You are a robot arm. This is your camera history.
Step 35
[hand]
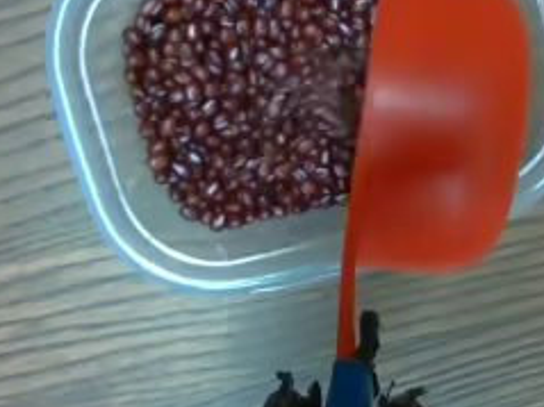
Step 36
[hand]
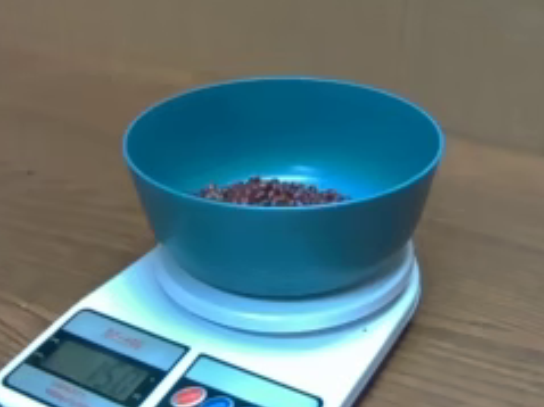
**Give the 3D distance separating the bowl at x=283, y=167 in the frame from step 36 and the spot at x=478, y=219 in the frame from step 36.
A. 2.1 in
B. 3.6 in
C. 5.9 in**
C

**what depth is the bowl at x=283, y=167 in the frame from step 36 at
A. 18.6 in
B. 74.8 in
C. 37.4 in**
A

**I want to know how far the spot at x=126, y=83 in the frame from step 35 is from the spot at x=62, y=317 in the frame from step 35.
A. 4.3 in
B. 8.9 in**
A

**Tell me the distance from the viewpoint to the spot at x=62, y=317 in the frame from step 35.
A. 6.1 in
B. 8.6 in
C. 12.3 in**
C

